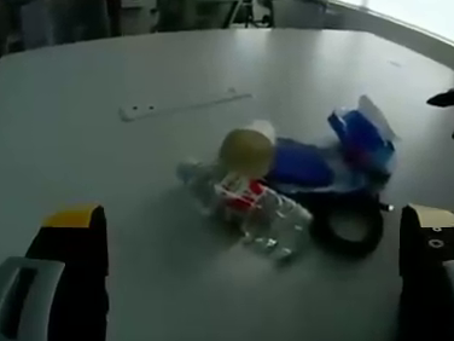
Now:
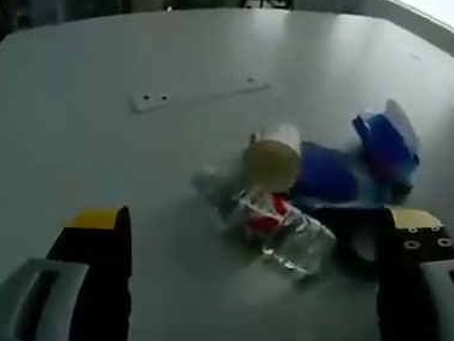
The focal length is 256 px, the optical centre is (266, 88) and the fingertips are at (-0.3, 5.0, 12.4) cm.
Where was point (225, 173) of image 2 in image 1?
[206, 163]
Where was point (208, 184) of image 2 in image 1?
[191, 175]
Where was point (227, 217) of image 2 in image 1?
[208, 201]
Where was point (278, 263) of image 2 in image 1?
[258, 243]
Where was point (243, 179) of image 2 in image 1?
[221, 168]
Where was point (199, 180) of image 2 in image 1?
[183, 171]
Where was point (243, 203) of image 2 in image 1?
[220, 187]
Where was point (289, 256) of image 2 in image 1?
[268, 237]
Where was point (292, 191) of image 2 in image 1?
[268, 178]
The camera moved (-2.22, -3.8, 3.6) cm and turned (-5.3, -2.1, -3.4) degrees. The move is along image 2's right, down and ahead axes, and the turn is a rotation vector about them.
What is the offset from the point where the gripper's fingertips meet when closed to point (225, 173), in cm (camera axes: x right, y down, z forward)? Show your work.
In image 1: (206, 163)
Lens distortion: small
With the camera's turn undone = (206, 163) rotated by (5.3, 2.1, 3.4) degrees = (213, 134)
Disparity in y = 134 - 173 = -39 px
Pixels from centre = 134 - 88 = 46 px
Depth = (focal length * move down - pixels from centre * move ahead) / disparity = (256 * (-3.8) - 46 * 3.6) / (-39) = (-972.8 - 165.6) / (-39) = -1138.4 / (-39) = 29.2 cm
Right of the camera: about -5.0 cm
Down from the camera: about 10.1 cm
From the fingertips = (right, down, depth) - fingertips = (-5.0, 10.1, 29.2) - (-0.3, 5.0, 12.4) = (-4.7, 5.1, 16.8) cm
If I closed now, would that point be between the fingertips? no
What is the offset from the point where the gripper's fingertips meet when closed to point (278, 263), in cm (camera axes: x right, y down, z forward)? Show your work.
In image 1: (258, 243)
Lens distortion: too large to triangulate
Estimated depth: about 23.7 cm
Right of the camera: about 1.3 cm
Down from the camera: about 19.4 cm
From the fingertips = (right, down, depth) - fingertips = (1.3, 19.4, 23.7) - (-0.3, 5.0, 12.4) = (1.6, 14.4, 11.3) cm
If I closed now, would that point be between the fingertips? no
